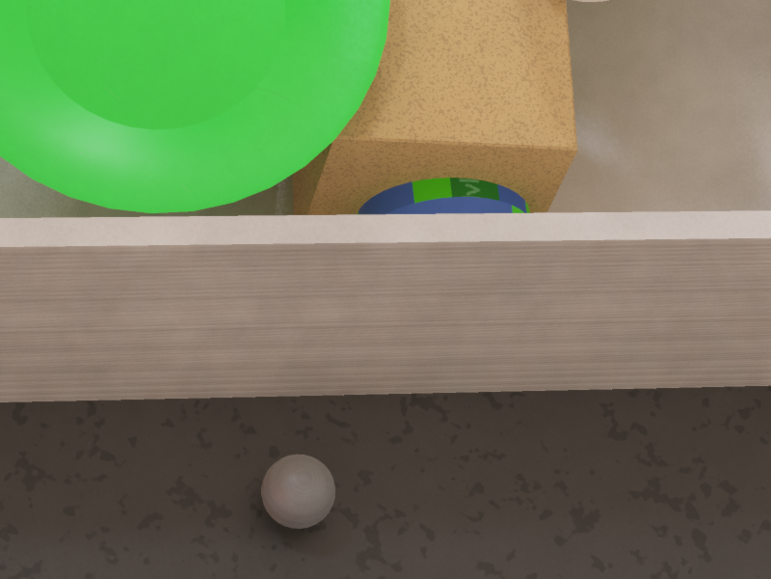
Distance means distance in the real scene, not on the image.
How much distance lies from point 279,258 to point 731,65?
0.858 feet

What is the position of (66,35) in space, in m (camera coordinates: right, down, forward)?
(-0.106, -0.085, 1.064)

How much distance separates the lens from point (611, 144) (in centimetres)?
117.4

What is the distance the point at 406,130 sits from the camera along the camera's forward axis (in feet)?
3.486

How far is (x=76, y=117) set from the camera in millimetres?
1053

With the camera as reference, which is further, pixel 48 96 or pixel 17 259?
pixel 48 96

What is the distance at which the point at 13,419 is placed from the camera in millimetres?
1088

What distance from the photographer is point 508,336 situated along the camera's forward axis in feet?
3.552

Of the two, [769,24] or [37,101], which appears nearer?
[37,101]

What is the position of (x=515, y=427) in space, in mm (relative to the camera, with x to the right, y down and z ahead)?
(46, 49, 1121)

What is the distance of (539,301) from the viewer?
3.475 ft

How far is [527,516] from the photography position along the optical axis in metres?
1.107

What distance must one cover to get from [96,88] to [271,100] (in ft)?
0.191

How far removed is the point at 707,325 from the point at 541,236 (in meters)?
0.100

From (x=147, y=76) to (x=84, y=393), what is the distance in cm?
11.2

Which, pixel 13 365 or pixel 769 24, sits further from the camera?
pixel 769 24

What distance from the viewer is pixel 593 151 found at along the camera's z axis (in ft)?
3.844
